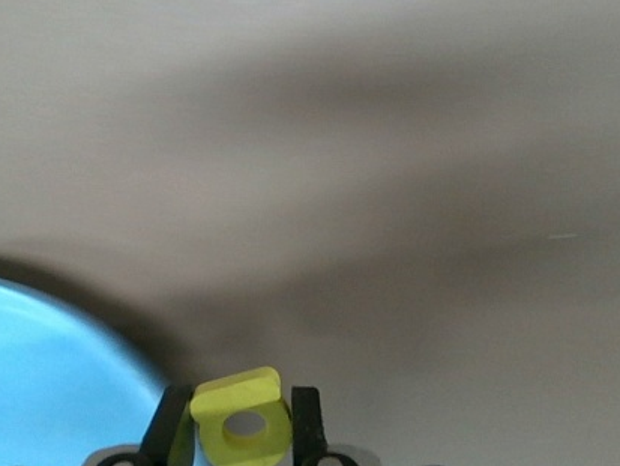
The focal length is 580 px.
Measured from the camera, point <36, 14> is 7.6 inches away.
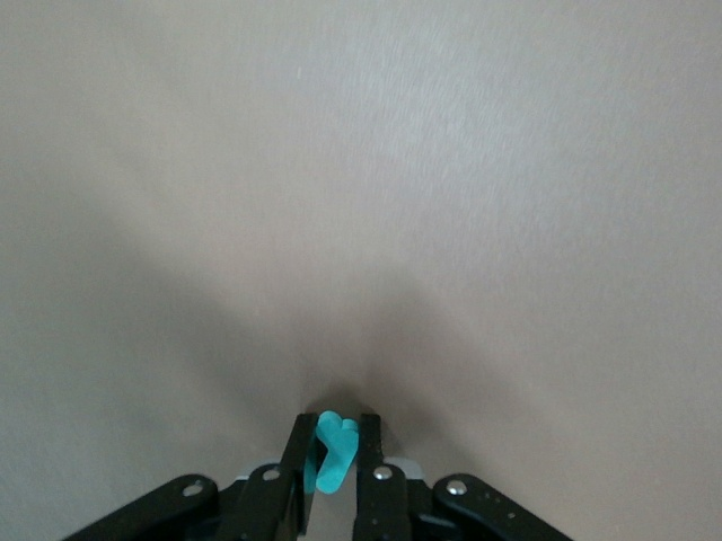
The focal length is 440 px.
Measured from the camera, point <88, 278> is 6.2 inches away.
